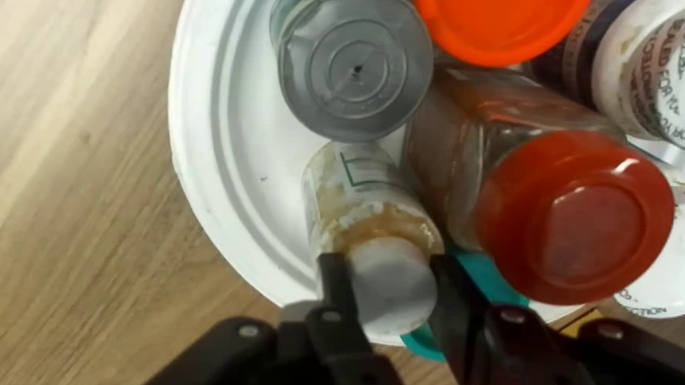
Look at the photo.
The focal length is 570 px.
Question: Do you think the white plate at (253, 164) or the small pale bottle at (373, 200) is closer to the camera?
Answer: small pale bottle

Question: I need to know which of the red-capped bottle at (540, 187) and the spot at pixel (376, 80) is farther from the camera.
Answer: spot at pixel (376, 80)

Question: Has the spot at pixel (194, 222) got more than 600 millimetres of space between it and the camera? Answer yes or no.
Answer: no

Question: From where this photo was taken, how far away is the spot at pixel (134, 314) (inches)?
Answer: 10.5

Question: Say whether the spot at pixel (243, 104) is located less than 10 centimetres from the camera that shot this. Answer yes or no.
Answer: no

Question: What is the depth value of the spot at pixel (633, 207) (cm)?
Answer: 14.2

